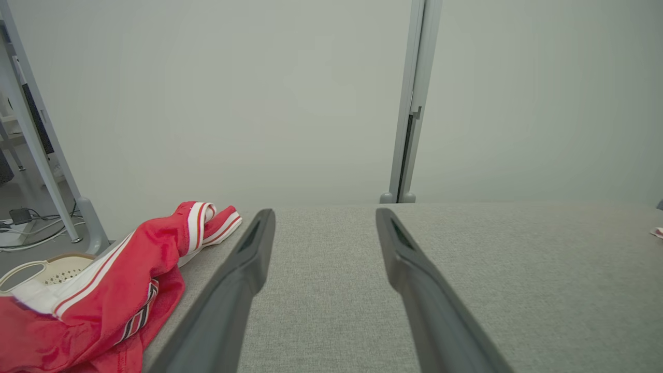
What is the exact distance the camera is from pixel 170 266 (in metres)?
0.261

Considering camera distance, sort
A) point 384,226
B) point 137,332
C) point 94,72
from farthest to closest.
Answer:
point 94,72 > point 137,332 > point 384,226

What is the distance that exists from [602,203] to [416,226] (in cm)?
46.0

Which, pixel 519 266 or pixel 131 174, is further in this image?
pixel 131 174

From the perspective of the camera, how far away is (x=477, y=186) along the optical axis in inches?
32.38

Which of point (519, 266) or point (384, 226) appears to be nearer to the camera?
point (384, 226)

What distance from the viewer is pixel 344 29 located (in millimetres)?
618

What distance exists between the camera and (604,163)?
0.793 metres

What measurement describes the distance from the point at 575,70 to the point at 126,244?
1064 mm

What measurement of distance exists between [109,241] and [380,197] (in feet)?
3.101

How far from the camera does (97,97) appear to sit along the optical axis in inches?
25.78

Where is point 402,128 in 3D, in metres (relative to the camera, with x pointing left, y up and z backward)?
(-0.207, 0.206, -0.737)

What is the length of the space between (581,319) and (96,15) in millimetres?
1046

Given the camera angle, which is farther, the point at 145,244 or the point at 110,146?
the point at 110,146

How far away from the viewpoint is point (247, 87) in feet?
2.192

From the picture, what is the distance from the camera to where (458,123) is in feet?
2.386

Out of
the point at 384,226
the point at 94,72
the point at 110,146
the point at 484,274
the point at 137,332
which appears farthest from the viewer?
the point at 110,146

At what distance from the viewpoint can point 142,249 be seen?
0.266 m

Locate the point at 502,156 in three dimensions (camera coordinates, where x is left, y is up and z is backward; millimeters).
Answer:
(-532, 132, -778)

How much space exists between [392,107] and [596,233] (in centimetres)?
51.3

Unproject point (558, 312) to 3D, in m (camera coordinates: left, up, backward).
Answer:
(-0.233, -0.116, -0.251)

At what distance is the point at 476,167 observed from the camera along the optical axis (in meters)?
0.793

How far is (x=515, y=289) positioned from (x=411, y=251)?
27.9cm
